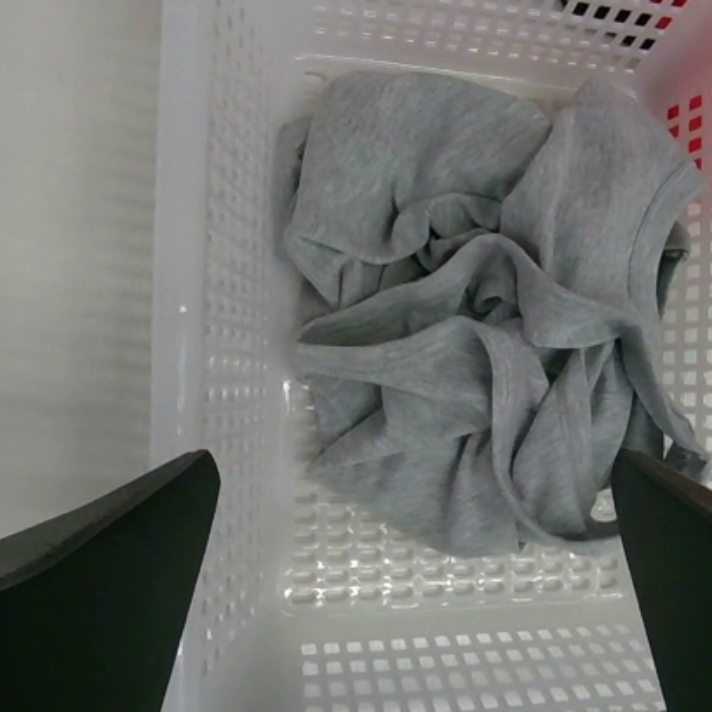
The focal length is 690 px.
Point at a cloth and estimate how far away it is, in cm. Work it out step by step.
Position in the image: (483, 244)
Edges: (491, 91), (497, 552)
Span in pixels = sqrt((497 - 491)^2 + (552 - 91)^2) = 461 px
True span ≈ 20.5 cm
Depth = focal length * true span / span in pixels = 690 * 20.5 / 461 = 30.7 cm
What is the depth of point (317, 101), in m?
0.301
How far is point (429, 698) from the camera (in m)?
0.285
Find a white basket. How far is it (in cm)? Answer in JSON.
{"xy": [352, 660], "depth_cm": 30.6}
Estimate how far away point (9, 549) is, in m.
0.091
